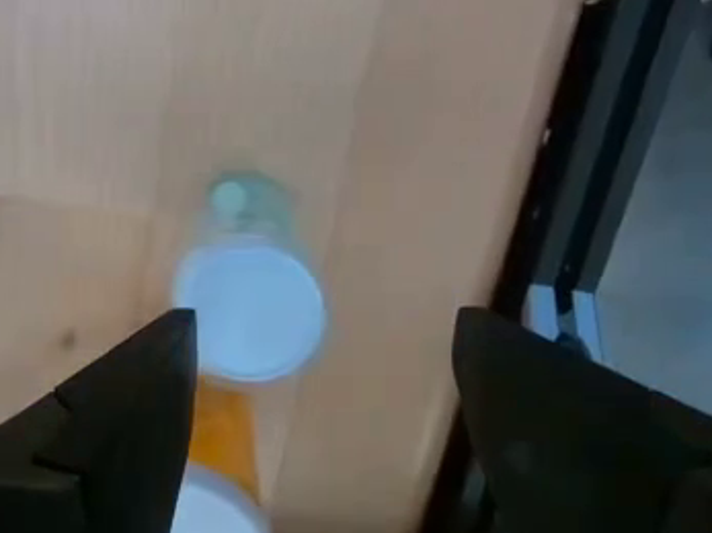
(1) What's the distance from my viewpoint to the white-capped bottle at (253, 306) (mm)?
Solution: 119
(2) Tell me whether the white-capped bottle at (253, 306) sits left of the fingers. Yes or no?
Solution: yes
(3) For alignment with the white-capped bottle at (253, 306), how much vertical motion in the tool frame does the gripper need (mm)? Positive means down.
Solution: -1
